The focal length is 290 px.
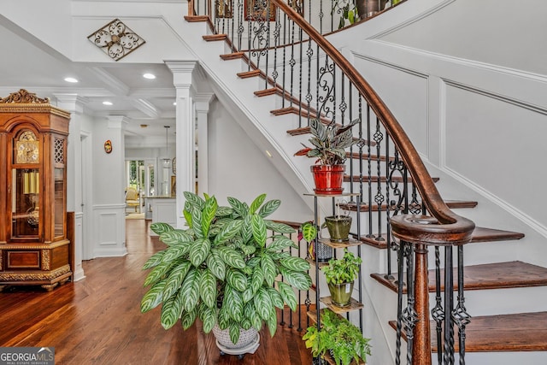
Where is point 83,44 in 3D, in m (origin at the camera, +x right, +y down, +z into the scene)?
(-1.82, -1.31, 2.80)

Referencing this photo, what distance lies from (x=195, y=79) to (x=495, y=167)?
9.53 feet

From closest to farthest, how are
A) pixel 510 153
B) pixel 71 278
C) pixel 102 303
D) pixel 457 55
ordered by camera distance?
pixel 510 153
pixel 457 55
pixel 102 303
pixel 71 278

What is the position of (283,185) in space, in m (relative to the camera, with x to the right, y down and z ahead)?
(0.13, 0.05, 4.02)

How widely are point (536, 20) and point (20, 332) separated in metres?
4.52

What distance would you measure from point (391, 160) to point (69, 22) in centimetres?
318

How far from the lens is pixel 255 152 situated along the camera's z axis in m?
4.11

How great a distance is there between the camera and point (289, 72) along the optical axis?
147 inches

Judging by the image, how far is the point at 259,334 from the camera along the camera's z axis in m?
2.41

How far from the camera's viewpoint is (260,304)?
1823mm

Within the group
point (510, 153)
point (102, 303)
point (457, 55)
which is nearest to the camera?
point (510, 153)

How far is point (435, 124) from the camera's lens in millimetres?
2516

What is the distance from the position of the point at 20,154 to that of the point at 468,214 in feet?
15.7

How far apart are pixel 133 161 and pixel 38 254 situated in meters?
8.83

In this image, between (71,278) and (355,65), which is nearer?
(355,65)

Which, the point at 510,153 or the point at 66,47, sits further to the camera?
the point at 66,47

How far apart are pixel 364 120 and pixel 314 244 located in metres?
1.75

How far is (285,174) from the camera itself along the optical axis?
3029 mm

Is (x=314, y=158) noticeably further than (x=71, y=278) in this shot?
No

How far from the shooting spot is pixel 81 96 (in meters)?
4.05

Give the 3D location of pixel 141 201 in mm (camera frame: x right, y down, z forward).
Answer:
(-5228, 744, 11594)

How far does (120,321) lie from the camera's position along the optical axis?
2.68 meters

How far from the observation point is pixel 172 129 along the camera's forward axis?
25.6 ft
